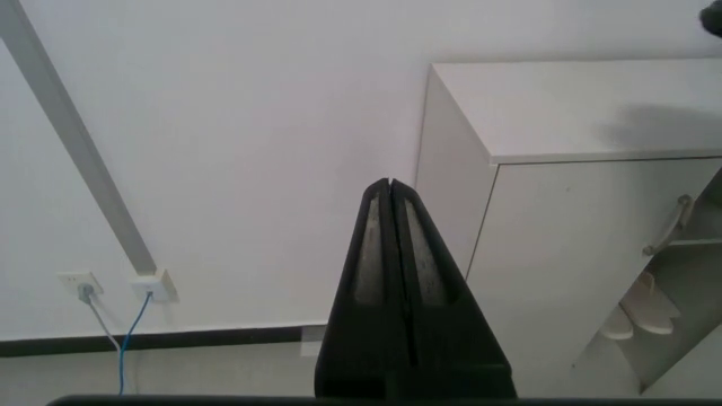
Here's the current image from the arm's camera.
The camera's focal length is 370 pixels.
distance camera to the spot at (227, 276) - 88.8 centimetres
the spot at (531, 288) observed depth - 52.3 centimetres
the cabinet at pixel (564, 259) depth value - 48.9 centimetres
